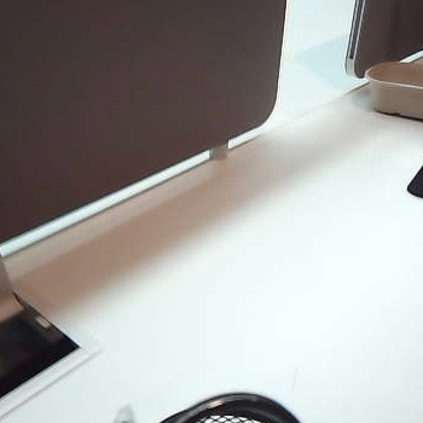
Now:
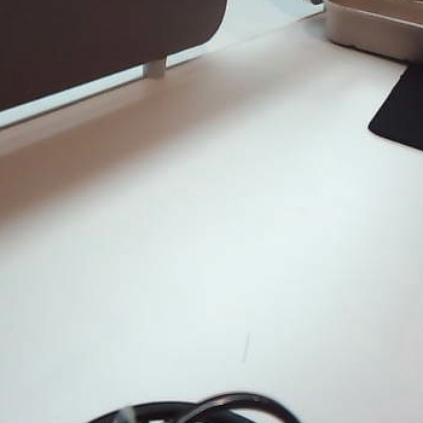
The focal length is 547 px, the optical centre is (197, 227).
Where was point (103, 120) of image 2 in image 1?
[178, 198]
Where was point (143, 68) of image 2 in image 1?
[209, 152]
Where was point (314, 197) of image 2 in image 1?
[355, 254]
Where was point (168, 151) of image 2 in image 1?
[231, 221]
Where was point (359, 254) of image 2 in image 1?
[392, 301]
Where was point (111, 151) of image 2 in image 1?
[185, 224]
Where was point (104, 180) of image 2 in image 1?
[180, 249]
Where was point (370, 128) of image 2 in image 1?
[409, 189]
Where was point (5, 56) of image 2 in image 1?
[103, 159]
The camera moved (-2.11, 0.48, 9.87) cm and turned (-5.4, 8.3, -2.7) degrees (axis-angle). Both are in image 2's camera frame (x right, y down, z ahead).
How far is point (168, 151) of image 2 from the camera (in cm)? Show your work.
In image 1: (231, 221)
Lens distortion: small
With the camera's turn undone = (231, 221) rotated by (5.4, -8.3, 2.7) degrees = (153, 169)
Shift in y = 169 - 151 = 18 px
Pixels from centre = 169 - 227 = -58 px
Depth = (focal length * move down - pixels from centre * move ahead) / shift = (547 * 0.48 - (-58) * 9.87) / 18 = (262.56 - (-572.46)) / 18 = 835.02 / 18 = 46.4 cm
